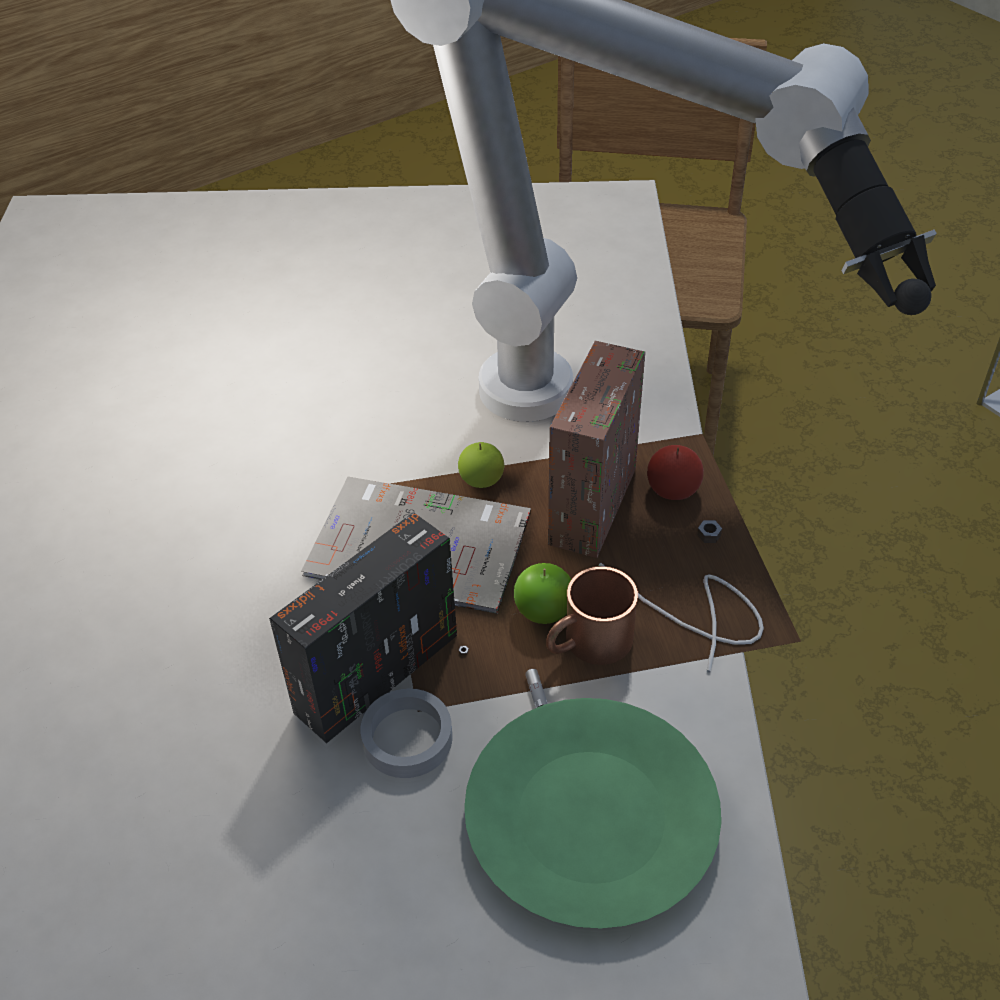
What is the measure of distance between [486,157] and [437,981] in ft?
2.97

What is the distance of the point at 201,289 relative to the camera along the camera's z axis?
6.210ft

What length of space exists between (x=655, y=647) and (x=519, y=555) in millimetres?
212

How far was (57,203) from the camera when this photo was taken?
6.808 feet

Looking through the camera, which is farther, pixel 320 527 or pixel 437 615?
pixel 320 527

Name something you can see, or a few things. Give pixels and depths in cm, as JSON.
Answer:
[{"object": "mug", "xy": [600, 602], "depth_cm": 141.3}, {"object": "book", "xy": [459, 517], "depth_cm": 152.7}]

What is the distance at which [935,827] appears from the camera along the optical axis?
84.21 inches

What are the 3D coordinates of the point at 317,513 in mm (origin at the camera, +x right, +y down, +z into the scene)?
(-235, 17, 1550)

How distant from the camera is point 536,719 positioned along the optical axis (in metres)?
1.30

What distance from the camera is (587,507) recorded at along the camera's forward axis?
1429mm

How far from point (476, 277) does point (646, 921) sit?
1.07 metres

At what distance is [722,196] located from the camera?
3570 mm

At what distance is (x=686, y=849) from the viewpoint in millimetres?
1200

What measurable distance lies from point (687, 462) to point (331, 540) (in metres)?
0.46

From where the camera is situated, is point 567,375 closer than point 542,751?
No

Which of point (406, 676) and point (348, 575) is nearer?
point (348, 575)

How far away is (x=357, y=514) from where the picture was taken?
1534mm

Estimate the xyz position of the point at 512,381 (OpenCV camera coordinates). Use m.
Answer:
(0.017, -0.162, 1.649)
